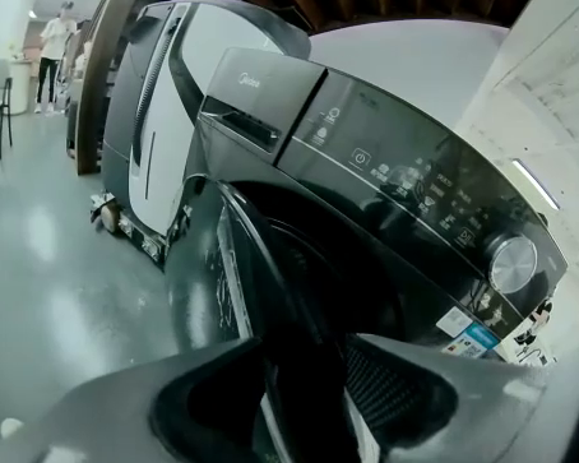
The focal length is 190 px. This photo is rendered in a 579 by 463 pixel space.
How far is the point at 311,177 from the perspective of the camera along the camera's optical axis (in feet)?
0.69

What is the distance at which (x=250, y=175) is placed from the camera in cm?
25.0

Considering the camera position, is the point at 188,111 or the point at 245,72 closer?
the point at 245,72

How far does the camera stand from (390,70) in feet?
0.50

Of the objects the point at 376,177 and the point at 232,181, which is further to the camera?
the point at 232,181

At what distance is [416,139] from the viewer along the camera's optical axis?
154 mm

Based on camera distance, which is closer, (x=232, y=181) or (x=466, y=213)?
(x=466, y=213)

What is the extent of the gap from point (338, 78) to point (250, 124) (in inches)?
4.79

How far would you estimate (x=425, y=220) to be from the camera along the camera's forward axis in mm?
165

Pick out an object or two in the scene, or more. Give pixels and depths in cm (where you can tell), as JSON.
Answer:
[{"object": "door", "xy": [274, 296]}, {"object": "white appliance", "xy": [146, 132], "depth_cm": 50.5}]

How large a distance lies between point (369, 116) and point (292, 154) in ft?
0.30

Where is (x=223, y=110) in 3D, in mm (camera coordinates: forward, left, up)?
(257, 99, 181)

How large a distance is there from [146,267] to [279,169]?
886 mm

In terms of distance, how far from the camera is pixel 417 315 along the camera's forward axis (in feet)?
0.62

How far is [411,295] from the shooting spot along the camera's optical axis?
187 mm

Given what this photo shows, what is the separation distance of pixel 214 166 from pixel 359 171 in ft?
0.70

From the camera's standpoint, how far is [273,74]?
20.4 centimetres

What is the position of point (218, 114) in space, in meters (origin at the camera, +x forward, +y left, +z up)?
(0.264, 0.109, 0.180)
